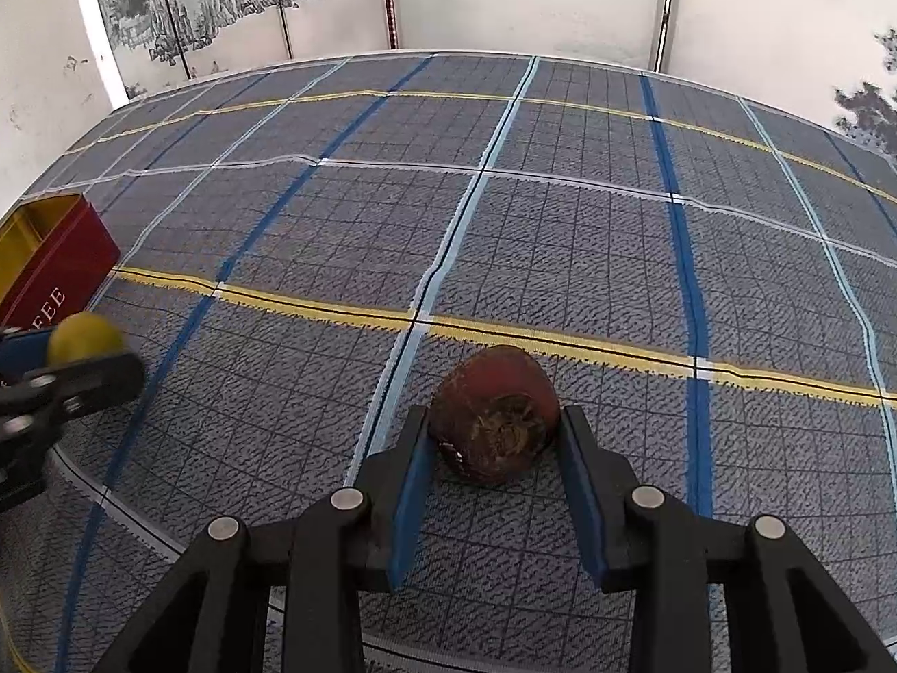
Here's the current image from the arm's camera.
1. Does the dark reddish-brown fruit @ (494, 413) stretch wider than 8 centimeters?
no
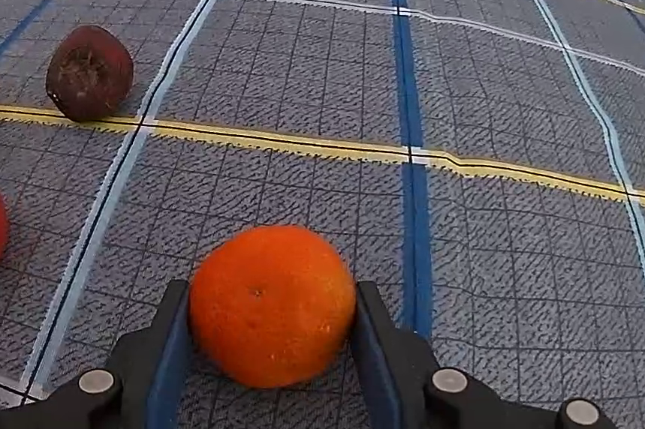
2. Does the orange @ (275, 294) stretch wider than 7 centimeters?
no
